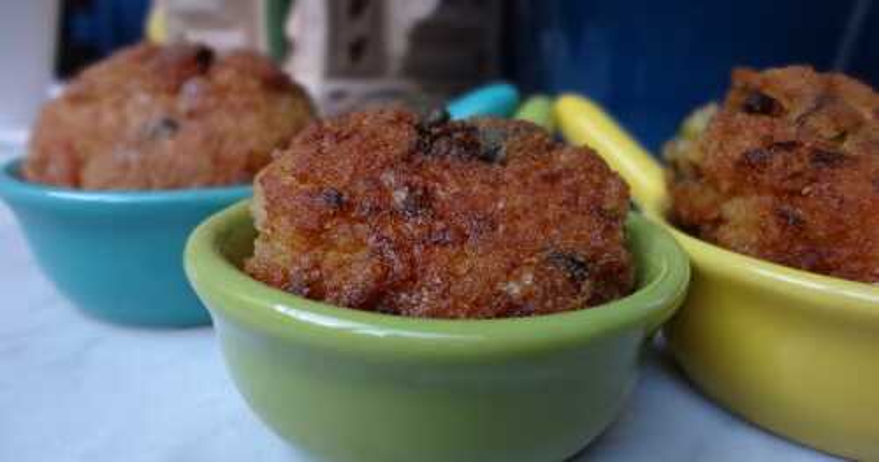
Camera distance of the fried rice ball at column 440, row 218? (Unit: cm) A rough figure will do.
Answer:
20
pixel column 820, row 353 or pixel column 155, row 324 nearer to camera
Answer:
pixel column 820, row 353
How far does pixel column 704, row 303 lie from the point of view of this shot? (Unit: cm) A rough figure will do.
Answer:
22
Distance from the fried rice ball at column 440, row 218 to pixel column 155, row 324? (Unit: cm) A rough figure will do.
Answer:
9
